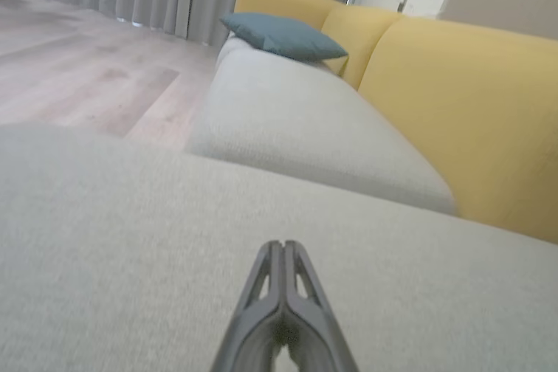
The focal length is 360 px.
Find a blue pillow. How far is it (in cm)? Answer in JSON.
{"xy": [276, 34], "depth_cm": 160.4}
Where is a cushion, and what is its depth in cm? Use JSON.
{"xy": [286, 122], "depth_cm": 73.2}
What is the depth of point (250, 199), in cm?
39.1
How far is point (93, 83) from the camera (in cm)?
164.9
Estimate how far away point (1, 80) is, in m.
1.391
